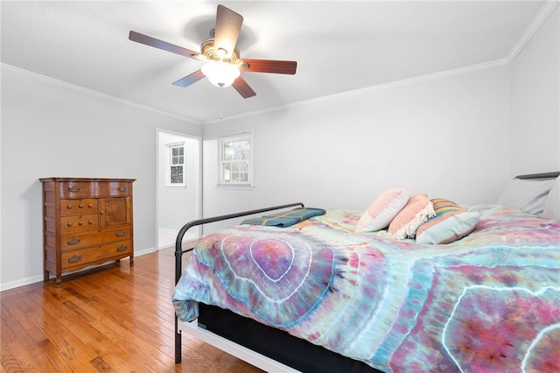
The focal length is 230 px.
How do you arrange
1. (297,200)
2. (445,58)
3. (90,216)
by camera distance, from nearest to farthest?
(445,58), (90,216), (297,200)

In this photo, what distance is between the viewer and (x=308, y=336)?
1.01 m

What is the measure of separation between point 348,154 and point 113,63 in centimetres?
302

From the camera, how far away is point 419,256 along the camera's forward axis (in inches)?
38.3

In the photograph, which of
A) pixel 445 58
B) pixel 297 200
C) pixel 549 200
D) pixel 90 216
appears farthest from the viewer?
pixel 297 200

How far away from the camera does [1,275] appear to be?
251 cm

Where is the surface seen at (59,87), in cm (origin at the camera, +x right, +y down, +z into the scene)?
(-278, -125, 291)

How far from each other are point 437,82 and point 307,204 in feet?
7.51

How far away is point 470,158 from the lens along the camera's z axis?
2.63m

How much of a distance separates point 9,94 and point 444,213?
429 cm

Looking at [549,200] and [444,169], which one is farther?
[444,169]

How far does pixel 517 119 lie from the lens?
228cm

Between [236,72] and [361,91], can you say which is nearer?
[236,72]

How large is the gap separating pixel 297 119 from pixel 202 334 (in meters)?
3.17

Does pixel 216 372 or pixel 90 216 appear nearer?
pixel 216 372

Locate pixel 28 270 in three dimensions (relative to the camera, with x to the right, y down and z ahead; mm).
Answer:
(-2907, 976, 2674)

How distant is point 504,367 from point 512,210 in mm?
1089

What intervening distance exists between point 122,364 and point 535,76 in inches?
149

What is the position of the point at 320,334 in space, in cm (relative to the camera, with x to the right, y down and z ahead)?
(17, 63, 99)

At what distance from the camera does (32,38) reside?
2047mm

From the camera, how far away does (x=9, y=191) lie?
2.56 meters

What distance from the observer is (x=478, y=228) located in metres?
1.21

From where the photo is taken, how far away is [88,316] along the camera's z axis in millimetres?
1974
